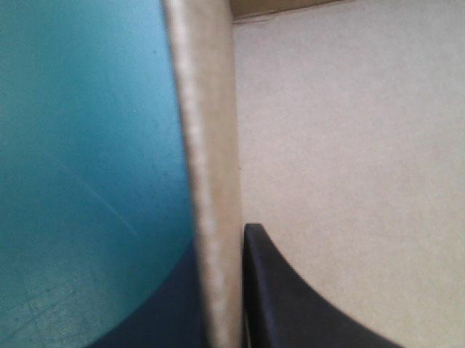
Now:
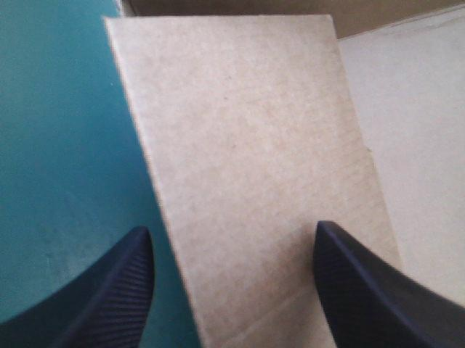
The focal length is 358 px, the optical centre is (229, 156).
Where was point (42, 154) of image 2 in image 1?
[73, 162]
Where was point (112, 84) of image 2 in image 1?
[130, 111]
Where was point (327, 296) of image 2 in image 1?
on the gripper
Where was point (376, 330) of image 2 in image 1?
on the gripper
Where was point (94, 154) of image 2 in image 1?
[113, 163]
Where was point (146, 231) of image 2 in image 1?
on the gripper
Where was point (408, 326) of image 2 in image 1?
on the gripper
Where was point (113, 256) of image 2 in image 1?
on the gripper
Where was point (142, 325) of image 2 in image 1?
on the gripper
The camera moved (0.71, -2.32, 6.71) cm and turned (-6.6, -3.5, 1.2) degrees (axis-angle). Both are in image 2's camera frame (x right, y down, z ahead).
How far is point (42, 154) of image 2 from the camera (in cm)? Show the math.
In image 1: (73, 162)
Lens distortion: small
With the camera's turn undone = (73, 162) rotated by (6.6, 3.5, -1.2) degrees = (98, 124)
Parallax in x = 98 - 42 = 56 px
Pixels from centre = 98 - 229 = -131 px
Depth = (focal length * move right - pixels from centre * move ahead) / parallax = (358 * 0.71 - (-131) * 6.71) / 56 = (254.18 - (-879.01)) / 56 = 1133.19 / 56 = 20.2 cm
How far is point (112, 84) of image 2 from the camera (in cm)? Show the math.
In image 1: (130, 111)
Lens distortion: small
With the camera's turn undone = (130, 111) rotated by (6.6, 3.5, -1.2) degrees = (150, 71)
Parallax in x = 150 - 112 = 38 px
Pixels from centre = 150 - 229 = -79 px
Depth = (focal length * move right - pixels from centre * move ahead) / parallax = (358 * 0.71 - (-79) * 6.71) / 38 = (254.18 - (-530.09)) / 38 = 784.27 / 38 = 20.6 cm
